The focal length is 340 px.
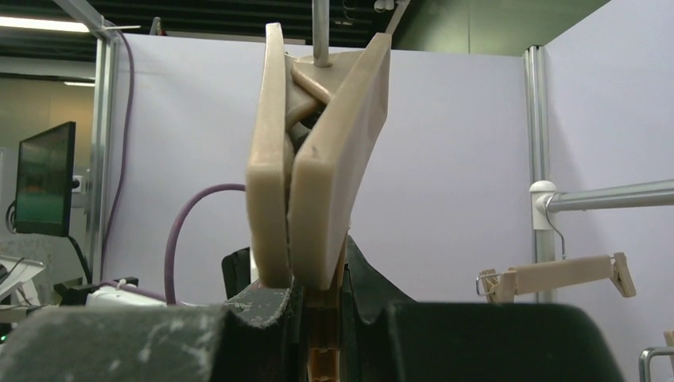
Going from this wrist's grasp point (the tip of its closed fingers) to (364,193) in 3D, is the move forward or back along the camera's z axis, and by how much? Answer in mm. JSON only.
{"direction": "forward", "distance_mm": 654}

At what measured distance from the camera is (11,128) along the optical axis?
3370mm

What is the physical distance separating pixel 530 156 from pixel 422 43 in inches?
57.37

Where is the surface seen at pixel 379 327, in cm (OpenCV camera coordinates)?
(0.5, 1.6, 4.2)

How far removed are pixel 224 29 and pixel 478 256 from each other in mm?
2671

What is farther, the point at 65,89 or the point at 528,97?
the point at 65,89

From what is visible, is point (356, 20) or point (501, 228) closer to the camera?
point (501, 228)

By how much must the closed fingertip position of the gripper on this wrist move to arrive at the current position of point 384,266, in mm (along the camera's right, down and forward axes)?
(113, 148, 649)

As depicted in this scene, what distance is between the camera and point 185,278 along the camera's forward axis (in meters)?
0.753

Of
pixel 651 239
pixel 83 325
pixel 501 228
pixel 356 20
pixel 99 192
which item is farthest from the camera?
pixel 356 20

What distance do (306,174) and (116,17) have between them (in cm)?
332.7

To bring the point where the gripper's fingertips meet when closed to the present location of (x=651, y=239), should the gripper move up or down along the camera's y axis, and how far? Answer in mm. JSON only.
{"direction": "down", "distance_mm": 58}

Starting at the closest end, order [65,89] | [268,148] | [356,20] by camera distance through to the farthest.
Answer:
[268,148], [356,20], [65,89]

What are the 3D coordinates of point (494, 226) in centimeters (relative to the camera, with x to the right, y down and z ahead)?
(37.8, 7.9, 82.2)

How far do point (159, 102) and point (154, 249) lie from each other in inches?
13.09

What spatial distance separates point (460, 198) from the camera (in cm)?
82.0

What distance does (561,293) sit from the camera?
2.541 feet

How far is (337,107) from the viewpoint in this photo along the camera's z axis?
0.089 meters

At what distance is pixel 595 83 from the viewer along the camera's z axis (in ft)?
2.264

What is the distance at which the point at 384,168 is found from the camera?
2.662ft

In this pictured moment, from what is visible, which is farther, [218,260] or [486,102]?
[486,102]

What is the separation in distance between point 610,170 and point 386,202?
44.3cm

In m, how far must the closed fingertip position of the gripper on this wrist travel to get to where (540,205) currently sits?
0.384

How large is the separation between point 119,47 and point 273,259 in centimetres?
91.6

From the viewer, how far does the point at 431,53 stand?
840 mm

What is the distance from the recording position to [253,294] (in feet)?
0.275

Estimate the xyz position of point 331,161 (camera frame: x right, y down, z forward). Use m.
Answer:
(-0.001, -0.007, 0.073)
